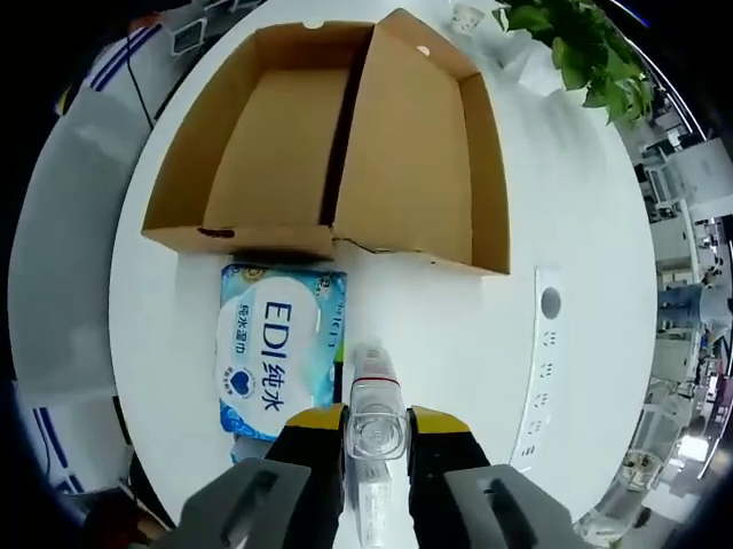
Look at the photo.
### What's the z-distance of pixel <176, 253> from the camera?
about 0.192 m

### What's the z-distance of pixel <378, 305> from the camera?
about 0.222 m

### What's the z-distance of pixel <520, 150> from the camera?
about 0.260 m

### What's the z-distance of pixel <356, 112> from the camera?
about 0.132 m

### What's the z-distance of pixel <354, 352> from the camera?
about 0.218 m

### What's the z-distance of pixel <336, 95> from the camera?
about 0.220 m

